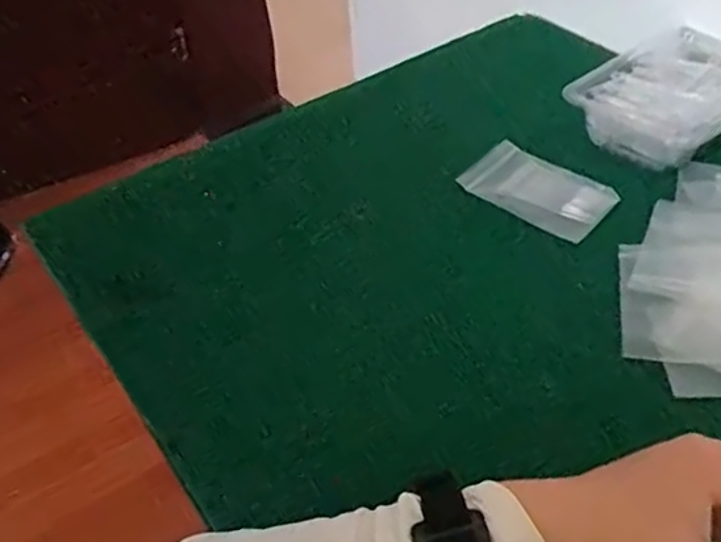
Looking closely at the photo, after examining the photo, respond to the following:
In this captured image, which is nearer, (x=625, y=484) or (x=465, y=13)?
(x=625, y=484)

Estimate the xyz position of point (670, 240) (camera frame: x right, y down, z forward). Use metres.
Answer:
(0.238, -0.024, 0.565)

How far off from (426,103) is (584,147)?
0.204m

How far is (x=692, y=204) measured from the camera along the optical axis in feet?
1.934

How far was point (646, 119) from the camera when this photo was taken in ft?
2.043

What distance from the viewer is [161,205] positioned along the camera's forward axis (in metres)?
0.687

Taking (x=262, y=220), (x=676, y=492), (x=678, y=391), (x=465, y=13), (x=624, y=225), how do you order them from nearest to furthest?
(x=676, y=492) < (x=678, y=391) < (x=624, y=225) < (x=262, y=220) < (x=465, y=13)

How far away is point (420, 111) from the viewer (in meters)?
0.817

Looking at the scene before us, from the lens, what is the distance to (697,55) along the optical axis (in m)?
0.702

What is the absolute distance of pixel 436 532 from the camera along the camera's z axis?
1.136 ft

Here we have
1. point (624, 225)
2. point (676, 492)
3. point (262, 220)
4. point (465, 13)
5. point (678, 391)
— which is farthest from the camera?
point (465, 13)

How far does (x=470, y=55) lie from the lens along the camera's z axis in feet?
2.680

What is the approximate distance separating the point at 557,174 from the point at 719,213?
0.135 meters

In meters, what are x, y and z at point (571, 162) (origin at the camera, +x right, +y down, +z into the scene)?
(0.196, -0.101, 0.683)

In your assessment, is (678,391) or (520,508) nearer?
(520,508)

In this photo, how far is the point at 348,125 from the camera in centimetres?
80.8

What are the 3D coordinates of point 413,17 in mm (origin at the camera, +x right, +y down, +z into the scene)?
(89, -421, 1223)

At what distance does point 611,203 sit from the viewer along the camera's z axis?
2.024 feet

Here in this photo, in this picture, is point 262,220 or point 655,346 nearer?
point 655,346

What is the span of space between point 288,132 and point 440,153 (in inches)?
6.76

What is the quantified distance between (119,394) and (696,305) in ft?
1.304

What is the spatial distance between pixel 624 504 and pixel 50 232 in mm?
492

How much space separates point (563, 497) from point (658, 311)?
0.212 meters
